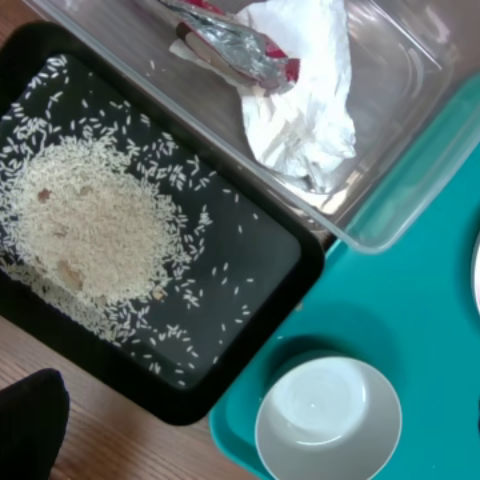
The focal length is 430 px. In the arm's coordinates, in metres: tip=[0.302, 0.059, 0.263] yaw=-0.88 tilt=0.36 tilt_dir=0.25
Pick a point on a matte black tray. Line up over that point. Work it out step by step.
Matte black tray: pixel (252, 247)
Spot straight below the gripper: (223, 240)
Offset right in the image ≈ 0.025 m
Offset up in the image ≈ -0.006 m
Image right, in the arm's axes = (cos(yaw), sin(yaw)) = (cos(-0.88), sin(-0.88)) = (0.637, -0.771)
Image up, in the arm's axes = (-sin(yaw), cos(yaw)) = (0.771, 0.637)
Move = offset right · image right + offset up · image up = 0.025 · (0.637, -0.771) + (-0.006) · (0.771, 0.637) = (0.011, -0.023) m
Target = tip + move = (0.302, 0.059) + (0.011, -0.023) = (0.313, 0.036) m
Length of the move = √(0.011² + (-0.023)²) = 0.025 m
Already lined up (within 0.02 m)? 0.025 ≥ 0.02, so no
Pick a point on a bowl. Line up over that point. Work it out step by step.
Bowl: pixel (330, 415)
Spot straight below the gripper: (223, 240)
Offset right in the image ≈ 0.095 m
Offset up in the image ≈ -0.160 m
Image right, in the arm's axes = (cos(yaw), sin(yaw)) = (cos(-0.88), sin(-0.88)) = (0.637, -0.771)
Image up, in the arm's axes = (-sin(yaw), cos(yaw)) = (0.771, 0.637)
Move = offset right · image right + offset up · image up = 0.095 · (0.637, -0.771) + (-0.160) · (0.771, 0.637) = (-0.063, -0.175) m
Target = tip + move = (0.302, 0.059) + (-0.063, -0.175) = (0.239, -0.116) m
Length of the move = √((-0.063)² + (-0.175)²) = 0.186 m
Already lined up (within 0.02 m)? 0.186 ≥ 0.02, so no
